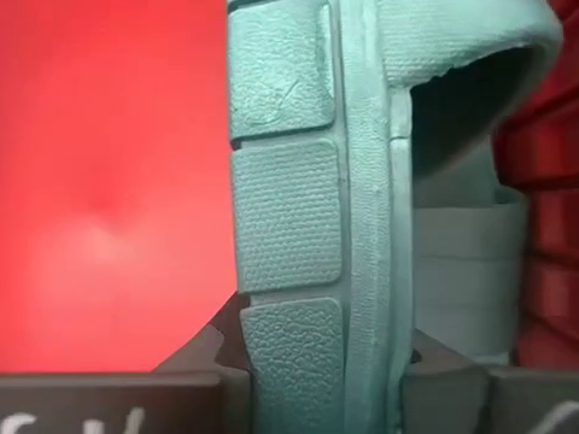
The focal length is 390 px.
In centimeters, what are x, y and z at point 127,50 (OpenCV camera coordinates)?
(-11.8, -12.1, 27.5)

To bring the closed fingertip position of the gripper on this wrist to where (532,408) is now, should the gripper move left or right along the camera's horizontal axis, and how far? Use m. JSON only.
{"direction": "right", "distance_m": 0.020}

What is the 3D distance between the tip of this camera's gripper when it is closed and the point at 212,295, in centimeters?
17.0

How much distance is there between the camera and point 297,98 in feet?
0.20

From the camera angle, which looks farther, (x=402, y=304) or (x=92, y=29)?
(x=92, y=29)

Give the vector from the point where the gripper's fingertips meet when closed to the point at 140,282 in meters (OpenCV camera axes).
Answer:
(-0.110, 0.028, 0.165)

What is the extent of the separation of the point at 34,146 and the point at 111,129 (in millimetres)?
67

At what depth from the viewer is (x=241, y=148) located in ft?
0.21

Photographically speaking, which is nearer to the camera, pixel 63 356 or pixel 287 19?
pixel 287 19

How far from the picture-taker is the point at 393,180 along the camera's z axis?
62 mm

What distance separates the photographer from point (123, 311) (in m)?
0.28

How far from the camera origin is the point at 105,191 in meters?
0.28

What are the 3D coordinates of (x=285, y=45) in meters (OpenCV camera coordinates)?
(-0.001, -0.028, 0.064)

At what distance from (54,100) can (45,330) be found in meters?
0.18

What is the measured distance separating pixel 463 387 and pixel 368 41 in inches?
2.01

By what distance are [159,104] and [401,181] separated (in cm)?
24.9

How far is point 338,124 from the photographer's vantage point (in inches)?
2.47

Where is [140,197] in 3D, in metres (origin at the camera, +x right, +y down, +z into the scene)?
(-0.108, -0.014, 0.275)

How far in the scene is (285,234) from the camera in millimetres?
62

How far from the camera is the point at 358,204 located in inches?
2.41

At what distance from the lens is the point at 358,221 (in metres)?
0.06

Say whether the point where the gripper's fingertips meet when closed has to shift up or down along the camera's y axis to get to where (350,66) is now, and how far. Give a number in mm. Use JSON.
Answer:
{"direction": "up", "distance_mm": 43}

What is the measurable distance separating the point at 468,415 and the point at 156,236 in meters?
0.26
